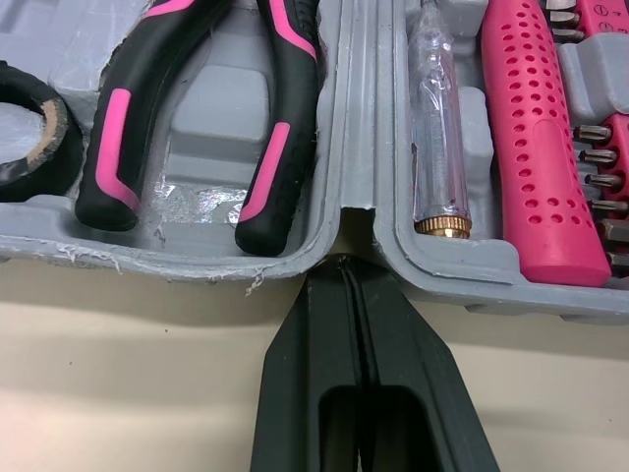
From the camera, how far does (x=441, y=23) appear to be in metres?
0.12

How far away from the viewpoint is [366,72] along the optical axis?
10.3cm

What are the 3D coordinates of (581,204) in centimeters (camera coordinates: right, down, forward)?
(6.5, -0.8, 9.4)

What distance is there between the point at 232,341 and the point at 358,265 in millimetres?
36

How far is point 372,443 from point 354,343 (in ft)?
0.06

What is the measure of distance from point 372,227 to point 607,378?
0.241 feet

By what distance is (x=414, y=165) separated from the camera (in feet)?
0.32

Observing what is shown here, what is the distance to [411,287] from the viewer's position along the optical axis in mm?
83

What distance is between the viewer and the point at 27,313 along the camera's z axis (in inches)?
3.61

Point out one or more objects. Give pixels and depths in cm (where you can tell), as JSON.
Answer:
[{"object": "pink screwdriver handle", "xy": [536, 148], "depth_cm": 10.0}, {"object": "clear tester pen", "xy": [437, 128]}]

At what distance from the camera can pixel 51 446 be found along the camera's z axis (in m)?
0.09

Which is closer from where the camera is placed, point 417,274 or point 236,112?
point 417,274

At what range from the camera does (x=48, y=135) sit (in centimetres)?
9.1

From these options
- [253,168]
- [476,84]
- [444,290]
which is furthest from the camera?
[476,84]

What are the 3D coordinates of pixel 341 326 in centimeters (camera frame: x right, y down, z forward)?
(0.5, 1.6, 6.7)

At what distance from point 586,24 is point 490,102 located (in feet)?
0.15

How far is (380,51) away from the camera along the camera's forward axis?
10.6 cm

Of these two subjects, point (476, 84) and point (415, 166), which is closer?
point (415, 166)
